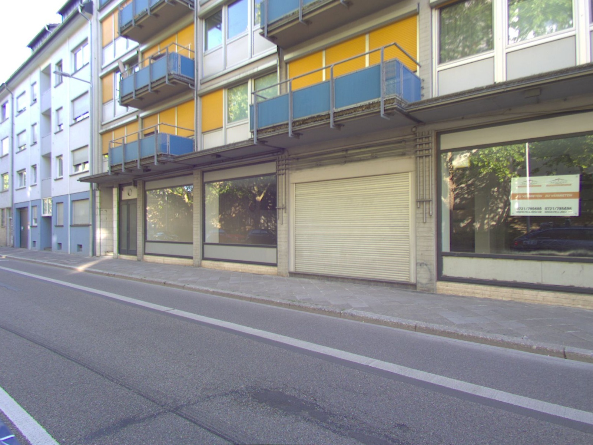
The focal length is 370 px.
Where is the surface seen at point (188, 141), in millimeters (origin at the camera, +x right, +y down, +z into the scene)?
(-3826, -2768, 12833)

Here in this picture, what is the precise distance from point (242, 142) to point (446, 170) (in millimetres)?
6248

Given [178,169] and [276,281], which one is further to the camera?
[178,169]

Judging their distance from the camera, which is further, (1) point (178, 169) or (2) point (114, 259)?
(2) point (114, 259)

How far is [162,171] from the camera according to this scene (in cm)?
1416

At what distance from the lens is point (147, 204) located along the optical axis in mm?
15509

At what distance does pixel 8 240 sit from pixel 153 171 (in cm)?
2373

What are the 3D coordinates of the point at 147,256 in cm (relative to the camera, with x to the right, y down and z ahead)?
(-627, 140, 1516)

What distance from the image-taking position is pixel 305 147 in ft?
33.0

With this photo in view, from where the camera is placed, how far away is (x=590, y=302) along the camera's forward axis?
6.55m

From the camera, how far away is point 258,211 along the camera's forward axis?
69.2 feet

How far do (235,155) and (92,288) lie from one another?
542cm

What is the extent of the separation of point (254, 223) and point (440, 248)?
1378cm

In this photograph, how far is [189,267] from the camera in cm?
1304

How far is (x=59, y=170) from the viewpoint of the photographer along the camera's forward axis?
21.8 m

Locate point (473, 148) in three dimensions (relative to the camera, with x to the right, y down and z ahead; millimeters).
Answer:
(3566, -1453, 7746)

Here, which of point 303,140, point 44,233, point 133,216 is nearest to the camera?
point 303,140

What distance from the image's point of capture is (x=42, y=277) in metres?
11.8

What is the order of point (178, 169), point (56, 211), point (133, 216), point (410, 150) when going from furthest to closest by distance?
point (56, 211) → point (133, 216) → point (178, 169) → point (410, 150)

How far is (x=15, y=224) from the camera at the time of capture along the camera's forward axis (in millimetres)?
27207

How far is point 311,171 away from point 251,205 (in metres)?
10.9

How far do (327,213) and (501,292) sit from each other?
420 cm

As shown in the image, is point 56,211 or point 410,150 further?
point 56,211
